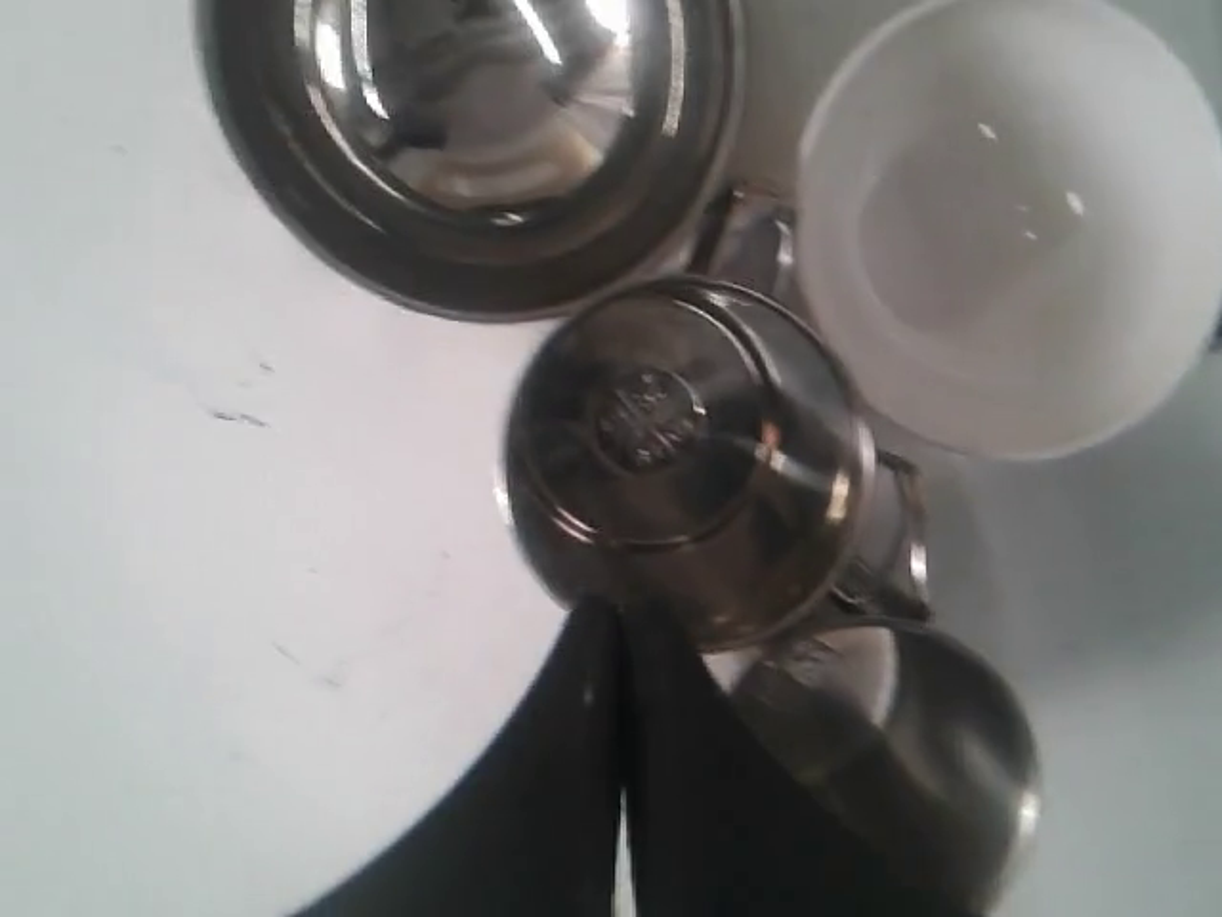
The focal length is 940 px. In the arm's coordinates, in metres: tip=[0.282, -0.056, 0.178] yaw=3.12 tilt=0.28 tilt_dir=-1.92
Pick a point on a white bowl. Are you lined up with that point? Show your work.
White bowl: at (1012, 167)
Going straight down, the gripper lands at: (561, 470)
Error right in the picture ≈ 0.136 m
Error up in the picture ≈ 0.092 m
Picture right, in the arm's axes = (cos(yaw), sin(yaw)) = (cos(3.12), sin(3.12)) = (-1.000, 0.022)
Picture up, in the arm's axes = (-sin(yaw), cos(yaw)) = (-0.022, -1.000)
Move = error right × picture right + error up × picture up = 0.136 × (-1.000, 0.022) + 0.092 × (-0.022, -1.000) = (-0.138, -0.089) m
New position = tip + move = (0.282, -0.056) + (-0.138, -0.089) = (0.144, -0.145) m
Length of the move = √((-0.138)² + (-0.089)²) = 0.164 m
Lined up (within 0.02 m)? 0.164 ≥ 0.02, so no
